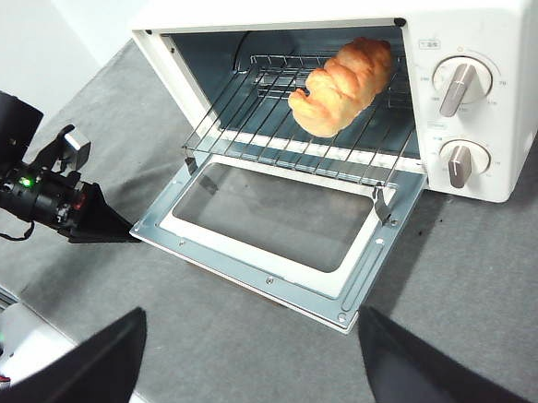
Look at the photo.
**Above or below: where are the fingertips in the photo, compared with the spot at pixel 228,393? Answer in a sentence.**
The fingertips appear above the spot at pixel 228,393 in the photo.

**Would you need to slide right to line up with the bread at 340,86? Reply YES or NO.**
YES.

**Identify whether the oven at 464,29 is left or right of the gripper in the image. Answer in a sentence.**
To grasp the oven at 464,29, the jaws have to slide right.

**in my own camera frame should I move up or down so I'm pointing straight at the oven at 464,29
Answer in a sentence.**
To point straight at the oven at 464,29, the robot's hand shifts in its camera picture up.

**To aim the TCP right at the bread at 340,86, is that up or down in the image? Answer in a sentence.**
In this camera frame, the fingers aim at the bread at 340,86 once they move up.

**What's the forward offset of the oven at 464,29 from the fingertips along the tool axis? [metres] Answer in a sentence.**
The fingertips would draw even with the oven at 464,29 after a forward move of 0.16m.

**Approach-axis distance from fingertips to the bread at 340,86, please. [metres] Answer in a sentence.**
The along-axis distance from the fingertips to the bread at 340,86 works out to 0.29m.

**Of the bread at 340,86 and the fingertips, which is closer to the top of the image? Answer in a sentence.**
The bread at 340,86 is nearer the top of the image than the fingertips.

